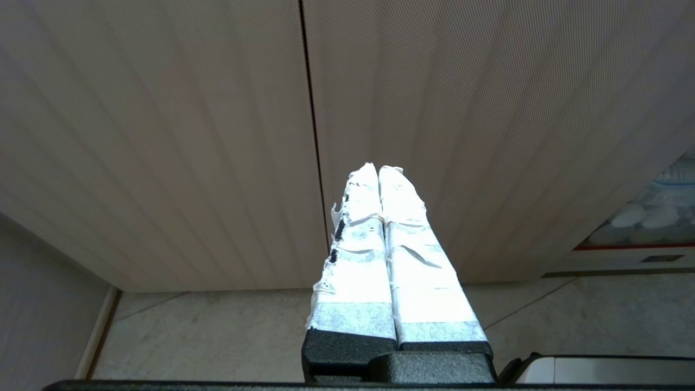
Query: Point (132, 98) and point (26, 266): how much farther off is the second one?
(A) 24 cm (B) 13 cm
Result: A
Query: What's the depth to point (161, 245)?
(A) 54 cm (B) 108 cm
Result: A
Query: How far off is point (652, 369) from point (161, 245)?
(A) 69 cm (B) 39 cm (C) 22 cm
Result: A
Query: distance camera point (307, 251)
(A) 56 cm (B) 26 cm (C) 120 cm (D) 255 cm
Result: A
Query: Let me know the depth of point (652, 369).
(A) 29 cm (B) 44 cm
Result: B
